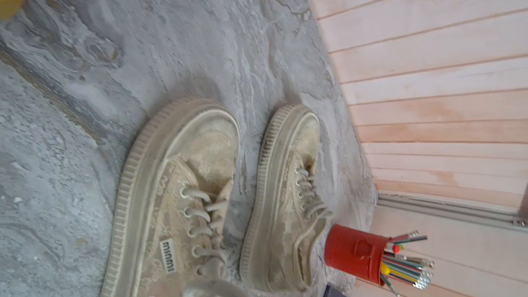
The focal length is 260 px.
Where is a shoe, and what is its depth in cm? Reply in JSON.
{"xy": [292, 216], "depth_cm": 33.9}
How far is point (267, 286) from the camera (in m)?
0.341
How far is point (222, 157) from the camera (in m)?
0.256
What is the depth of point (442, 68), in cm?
46.1
